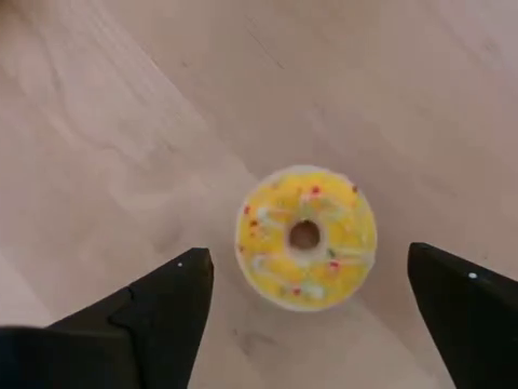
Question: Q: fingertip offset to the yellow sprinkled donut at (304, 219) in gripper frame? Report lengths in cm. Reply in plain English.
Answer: Looks like 0.2cm to the left, 0.7cm up and 1.0cm forward.

